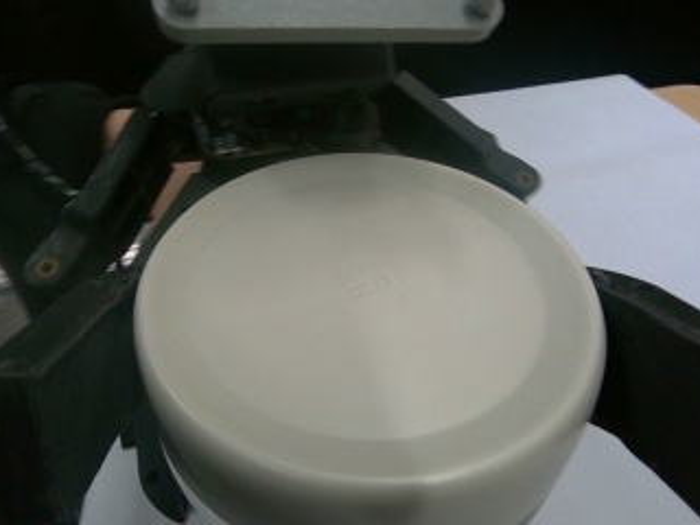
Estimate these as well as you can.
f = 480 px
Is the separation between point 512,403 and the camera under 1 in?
no

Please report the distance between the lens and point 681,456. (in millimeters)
72 mm

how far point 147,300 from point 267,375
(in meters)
0.024 m

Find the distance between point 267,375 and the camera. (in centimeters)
6.7 cm

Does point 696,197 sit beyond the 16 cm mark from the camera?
yes

